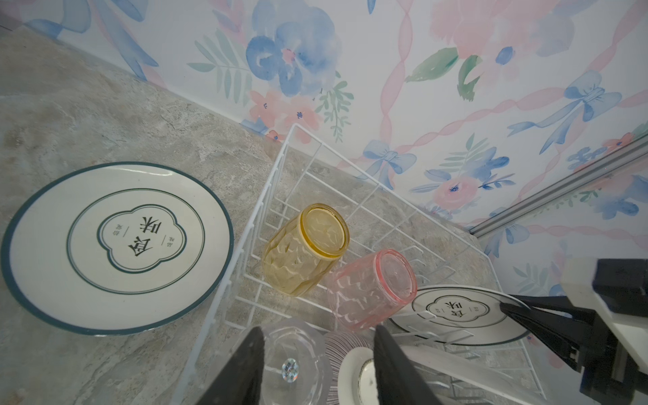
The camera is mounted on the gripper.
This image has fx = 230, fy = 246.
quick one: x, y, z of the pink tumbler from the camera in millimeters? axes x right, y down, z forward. [61, 85, 259]
